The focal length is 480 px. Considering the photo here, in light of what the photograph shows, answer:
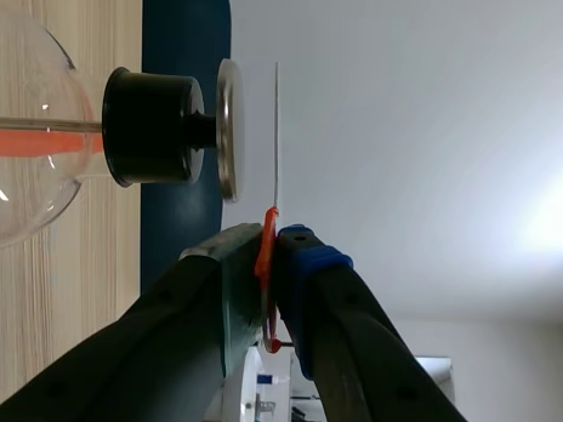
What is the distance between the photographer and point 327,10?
1.00 meters

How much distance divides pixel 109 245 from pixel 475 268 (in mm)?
1809

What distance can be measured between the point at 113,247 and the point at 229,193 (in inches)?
13.20

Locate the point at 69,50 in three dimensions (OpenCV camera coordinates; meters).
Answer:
(-0.154, -0.118, 0.361)

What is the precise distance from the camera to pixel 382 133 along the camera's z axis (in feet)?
4.28

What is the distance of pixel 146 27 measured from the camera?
56.4 cm

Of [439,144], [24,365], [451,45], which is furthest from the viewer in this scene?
[439,144]

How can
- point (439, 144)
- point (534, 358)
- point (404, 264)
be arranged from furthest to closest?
point (534, 358)
point (404, 264)
point (439, 144)

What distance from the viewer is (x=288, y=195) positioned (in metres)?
1.60

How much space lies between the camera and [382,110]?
4.039 feet

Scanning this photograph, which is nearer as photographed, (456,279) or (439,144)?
(439,144)

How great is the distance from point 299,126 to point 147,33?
30.07 inches

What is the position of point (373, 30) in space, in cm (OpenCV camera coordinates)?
(20.0, -39.3, 103.5)

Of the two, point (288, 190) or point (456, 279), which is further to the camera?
point (456, 279)

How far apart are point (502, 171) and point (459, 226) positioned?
13.20 inches

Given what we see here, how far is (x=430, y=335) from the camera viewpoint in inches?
99.11

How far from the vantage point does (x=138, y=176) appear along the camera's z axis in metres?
0.16

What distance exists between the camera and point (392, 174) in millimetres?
1453

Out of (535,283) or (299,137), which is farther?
(535,283)

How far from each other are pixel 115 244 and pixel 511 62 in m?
0.99

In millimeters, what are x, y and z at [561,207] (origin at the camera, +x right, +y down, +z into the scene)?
(952, -12, 1544)

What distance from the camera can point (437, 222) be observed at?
1.67m

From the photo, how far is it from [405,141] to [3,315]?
1181mm
